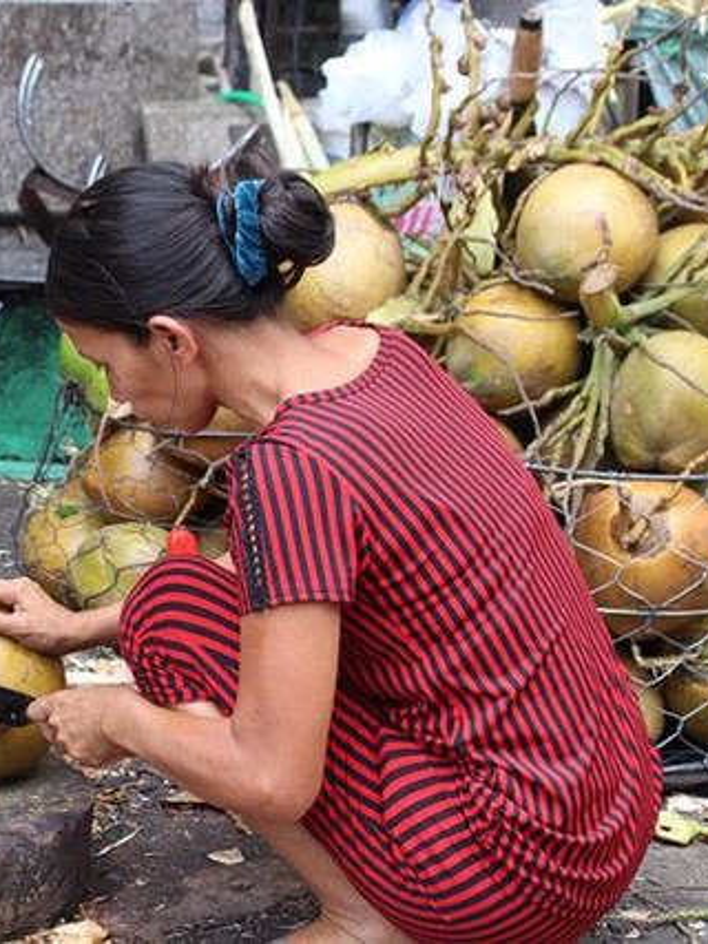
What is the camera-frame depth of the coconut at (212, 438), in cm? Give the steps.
Opposite edges: (174, 461), (242, 420)
Physical size across the line of sight ~ 15.8 cm
Size in the image = sqrt((242 - 174)**2 + (461 - 420)**2) = 79 px
Focal length ~ 1860 px
Distance = focal length * physical size / size in the image = 1860 * 15.8 / 79 = 372.0 cm
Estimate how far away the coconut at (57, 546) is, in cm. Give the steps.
Opposite edges: (75, 480), (44, 589)
Physical size across the line of sight ~ 23.9 cm
Size in the image = sqrt((75 - 44)**2 + (589 - 480)**2) = 113 px
Distance = focal length * physical size / size in the image = 1860 * 23.9 / 113 = 393.4 cm
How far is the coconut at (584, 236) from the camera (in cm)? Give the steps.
Opposite edges: (513, 235), (659, 235)
Physical size across the line of sight ~ 27.5 cm
Size in the image = 659 - 513 = 146 px
Distance = focal length * physical size / size in the image = 1860 * 27.5 / 146 = 350.3 cm
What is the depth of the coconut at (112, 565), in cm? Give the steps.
Opposite edges: (148, 524), (76, 607)
Physical size across the line of sight ~ 22.2 cm
Size in the image = sqrt((148 - 76)**2 + (607 - 524)**2) = 110 px
Distance = focal length * physical size / size in the image = 1860 * 22.2 / 110 = 375.4 cm
